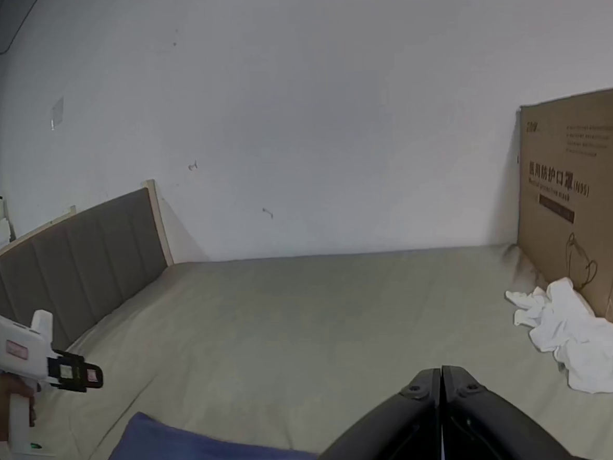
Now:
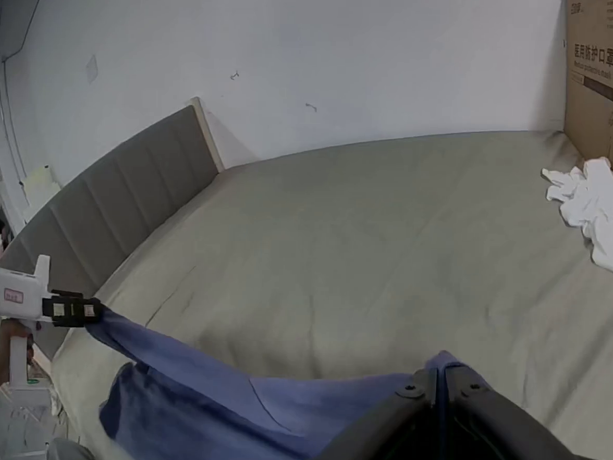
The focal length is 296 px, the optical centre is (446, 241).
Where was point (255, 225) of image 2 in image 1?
[224, 330]
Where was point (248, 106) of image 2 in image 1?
[210, 199]
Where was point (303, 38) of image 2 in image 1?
[270, 142]
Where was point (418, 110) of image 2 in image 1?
[374, 223]
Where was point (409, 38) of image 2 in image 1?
[369, 155]
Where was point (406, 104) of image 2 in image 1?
[363, 217]
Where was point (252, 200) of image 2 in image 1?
[215, 302]
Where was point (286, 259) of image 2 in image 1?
[263, 371]
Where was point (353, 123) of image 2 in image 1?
[311, 231]
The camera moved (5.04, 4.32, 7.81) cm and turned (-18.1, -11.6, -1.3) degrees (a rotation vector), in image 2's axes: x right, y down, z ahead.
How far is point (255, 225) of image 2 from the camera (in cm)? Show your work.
In image 1: (224, 330)
Lens distortion: too large to triangulate
Depth by eye ≈ 63.2 cm
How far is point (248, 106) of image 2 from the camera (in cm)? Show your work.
In image 1: (210, 199)
Lens distortion: too large to triangulate
Depth by eye ≈ 96.7 cm
